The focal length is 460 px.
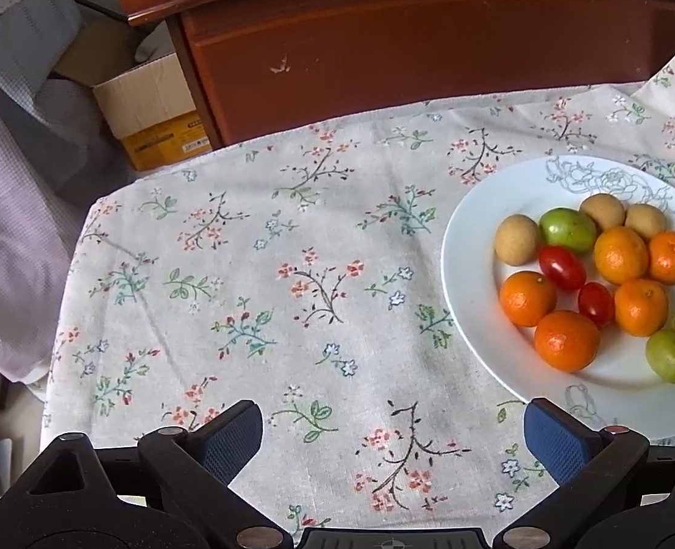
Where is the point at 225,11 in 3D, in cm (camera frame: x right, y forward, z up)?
(-8.1, 26.8, 17.9)

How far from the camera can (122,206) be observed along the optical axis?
34.4 cm

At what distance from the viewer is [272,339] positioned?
0.253m

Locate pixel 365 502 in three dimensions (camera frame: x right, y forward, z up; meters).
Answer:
(0.011, 0.190, -0.104)

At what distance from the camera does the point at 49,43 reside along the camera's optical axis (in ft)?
1.268

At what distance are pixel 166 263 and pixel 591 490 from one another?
296 millimetres

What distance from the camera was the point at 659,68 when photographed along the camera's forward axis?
0.315m

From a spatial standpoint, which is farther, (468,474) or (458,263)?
(458,263)

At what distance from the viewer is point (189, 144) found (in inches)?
19.43

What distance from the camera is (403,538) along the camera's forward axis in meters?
0.059

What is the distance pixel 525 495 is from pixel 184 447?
6.06 inches

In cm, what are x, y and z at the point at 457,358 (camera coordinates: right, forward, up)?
(6.1, 22.6, -4.3)

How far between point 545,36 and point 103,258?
1.263 ft

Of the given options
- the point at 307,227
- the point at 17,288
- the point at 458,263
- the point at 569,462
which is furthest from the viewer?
the point at 17,288

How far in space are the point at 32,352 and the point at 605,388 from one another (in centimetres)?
59.9

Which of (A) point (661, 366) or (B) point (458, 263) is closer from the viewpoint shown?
(A) point (661, 366)

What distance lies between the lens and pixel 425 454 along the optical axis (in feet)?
0.650

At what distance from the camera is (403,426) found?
0.681ft

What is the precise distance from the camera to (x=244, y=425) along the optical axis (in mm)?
125

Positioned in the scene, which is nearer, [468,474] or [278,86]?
[468,474]

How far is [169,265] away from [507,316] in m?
0.223

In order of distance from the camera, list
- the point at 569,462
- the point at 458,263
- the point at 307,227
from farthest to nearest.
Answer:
the point at 307,227
the point at 458,263
the point at 569,462

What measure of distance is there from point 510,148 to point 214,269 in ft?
0.734
